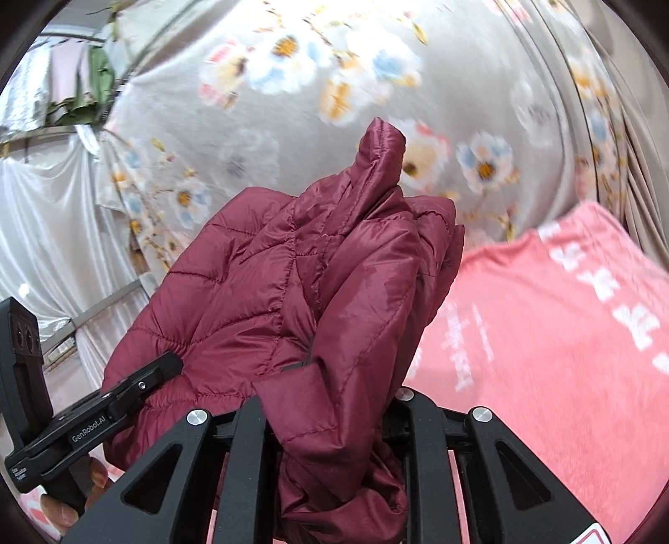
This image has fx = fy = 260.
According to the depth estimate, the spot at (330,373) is 0.08 meters from the camera.
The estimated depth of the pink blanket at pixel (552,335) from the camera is 0.33 meters.
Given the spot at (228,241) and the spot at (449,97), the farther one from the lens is the spot at (449,97).
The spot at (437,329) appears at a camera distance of 0.53 meters.
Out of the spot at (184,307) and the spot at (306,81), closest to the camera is the spot at (184,307).
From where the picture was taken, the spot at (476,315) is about 0.50 meters away.
